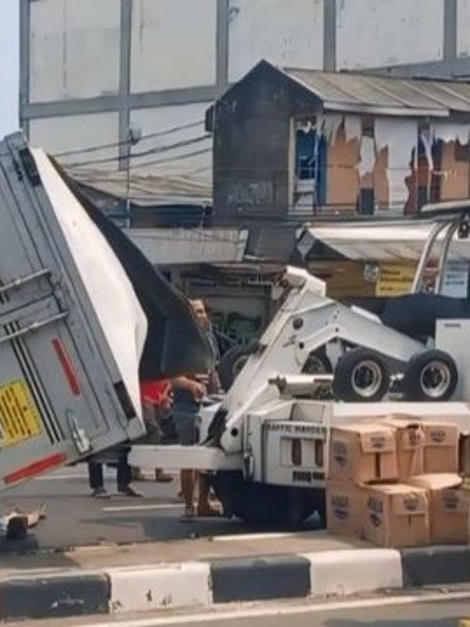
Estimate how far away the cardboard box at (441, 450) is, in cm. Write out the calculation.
Edges: (441, 421), (441, 473)
Physical size ≈ 31.5 cm
Apparent size = 473 - 421 = 52 px
Focal length ≈ 1490 px
Distance = focal length · physical size / apparent size = 1490 · 31.5 / 52 = 902.6 cm
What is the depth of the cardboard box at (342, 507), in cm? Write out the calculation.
Edges: (345, 483), (345, 537)
Physical size ≈ 32.6 cm
Apparent size = 537 - 483 = 54 px
Distance = focal length · physical size / apparent size = 1490 · 32.6 / 54 = 899.5 cm
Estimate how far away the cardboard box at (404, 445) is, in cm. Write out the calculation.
Edges: (392, 418), (407, 479)
Physical size ≈ 37.9 cm
Apparent size = √((407 - 392)² + (479 - 418)²) = 63 px
Distance = focal length · physical size / apparent size = 1490 · 37.9 / 63 = 896.4 cm
